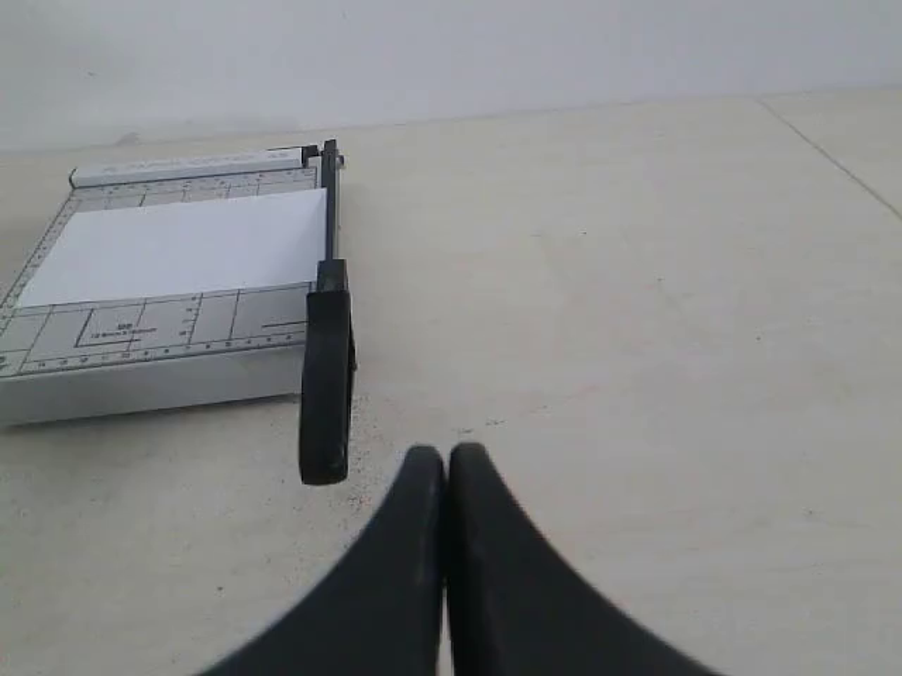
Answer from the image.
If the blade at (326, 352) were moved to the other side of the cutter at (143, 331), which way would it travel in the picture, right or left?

left

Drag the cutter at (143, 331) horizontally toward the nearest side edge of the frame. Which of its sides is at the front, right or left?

left

